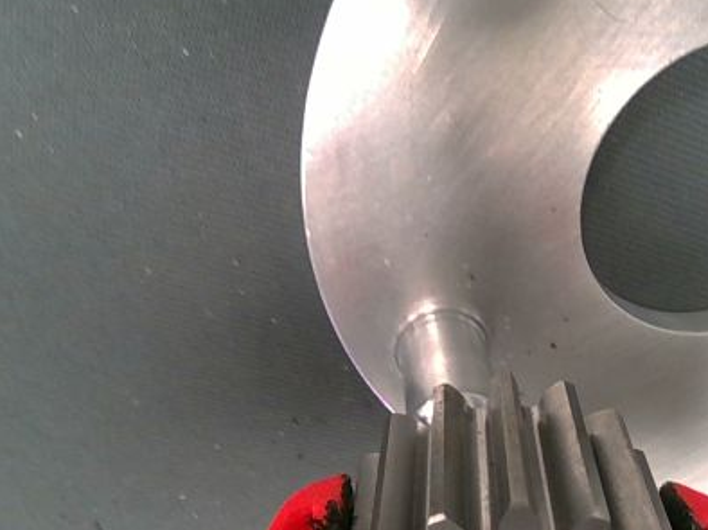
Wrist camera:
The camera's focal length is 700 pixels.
distance camera to the short silver carrier pin at (441, 349) - 10.6 centimetres
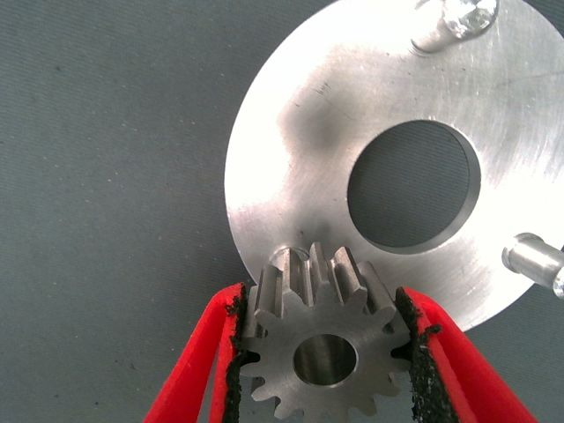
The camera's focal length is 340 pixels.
distance camera to the pins at (534, 258) - 12.0 centimetres
